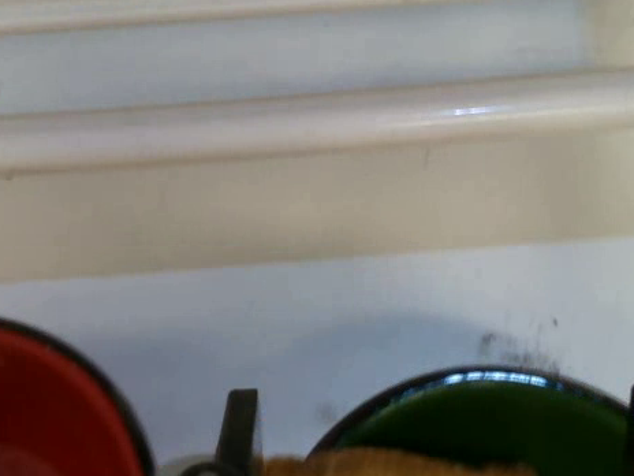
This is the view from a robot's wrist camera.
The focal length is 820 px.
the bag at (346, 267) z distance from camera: Not found
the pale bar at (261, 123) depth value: 0.27 m
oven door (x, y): Oven door not found
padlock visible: No
